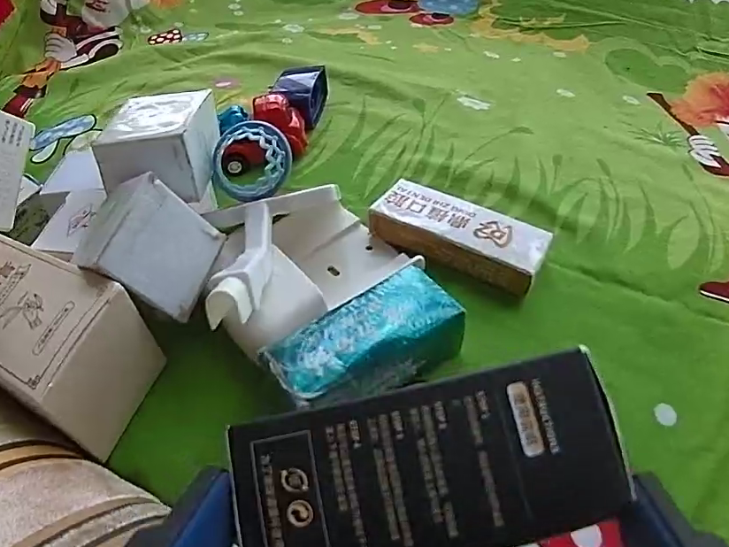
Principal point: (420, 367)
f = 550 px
Input: xyz of the teal tissue pack relative to the camera, in millimeters, axes x right, y down, z forward.
Output: (-21, 6, 186)
